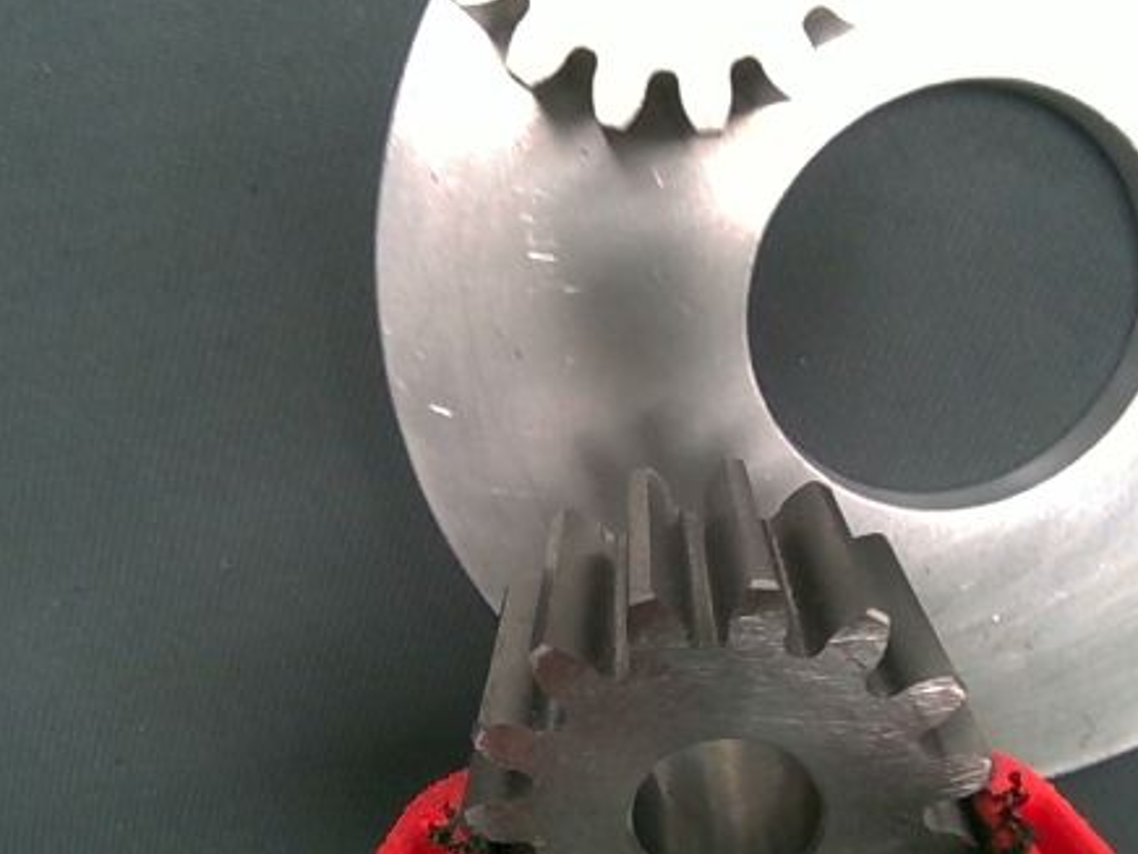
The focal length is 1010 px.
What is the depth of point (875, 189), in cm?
11.8
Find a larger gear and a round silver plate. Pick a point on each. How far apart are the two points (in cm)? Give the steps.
Larger gear: at (768, 837), depth ≈ 8.4 cm
Round silver plate: at (1118, 586), depth ≈ 12.9 cm
Difference in the image plane ≈ 5.4 cm
Depth difference = 12.9 - 8.4 = 4.5 cm
Distance = √(difference in the image plane² + depth difference²) = √(5.4² + 4.5²) = 7.0 cm
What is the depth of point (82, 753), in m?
0.145
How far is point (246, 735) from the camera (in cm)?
14.4
